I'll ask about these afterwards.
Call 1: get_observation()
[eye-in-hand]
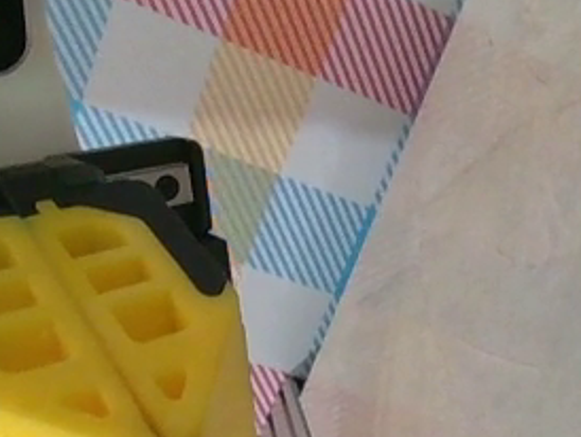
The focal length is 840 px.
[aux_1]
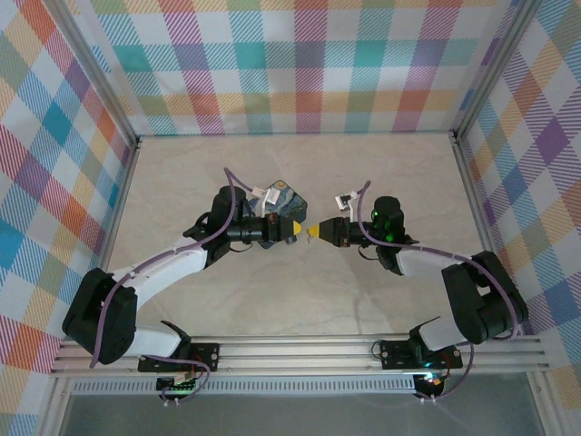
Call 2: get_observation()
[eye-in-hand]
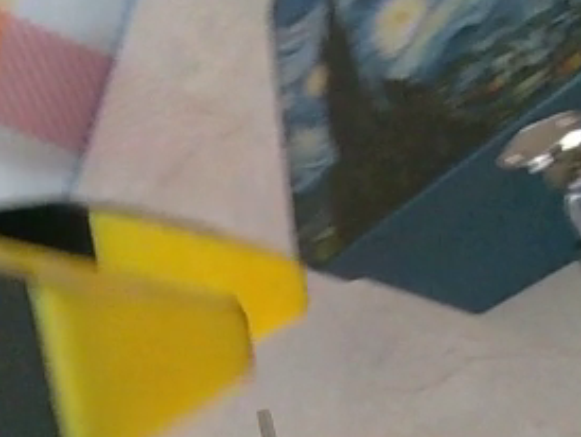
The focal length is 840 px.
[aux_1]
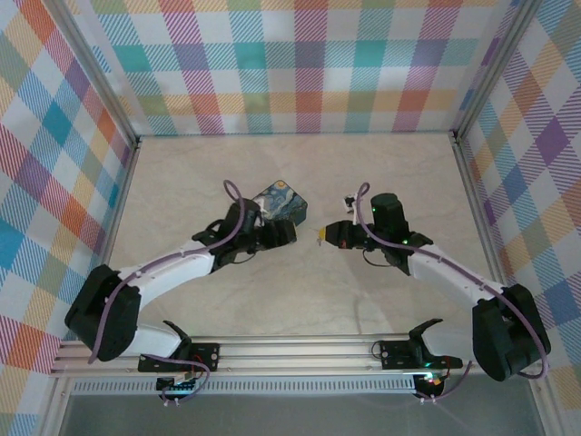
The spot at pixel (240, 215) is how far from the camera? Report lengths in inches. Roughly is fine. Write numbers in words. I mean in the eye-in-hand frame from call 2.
eighteen inches
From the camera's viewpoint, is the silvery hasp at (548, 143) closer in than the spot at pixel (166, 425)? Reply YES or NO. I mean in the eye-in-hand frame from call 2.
NO
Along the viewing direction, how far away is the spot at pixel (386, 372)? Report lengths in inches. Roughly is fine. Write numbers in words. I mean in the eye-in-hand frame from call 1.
twenty-two inches
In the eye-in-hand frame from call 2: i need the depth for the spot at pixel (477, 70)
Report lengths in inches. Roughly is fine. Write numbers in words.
nine inches
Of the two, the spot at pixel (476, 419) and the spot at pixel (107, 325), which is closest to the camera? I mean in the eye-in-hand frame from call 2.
the spot at pixel (107, 325)
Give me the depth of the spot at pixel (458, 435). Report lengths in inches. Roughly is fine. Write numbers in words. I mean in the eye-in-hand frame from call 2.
eleven inches
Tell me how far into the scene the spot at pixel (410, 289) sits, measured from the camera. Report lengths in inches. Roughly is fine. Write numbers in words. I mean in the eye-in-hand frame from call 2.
eleven inches
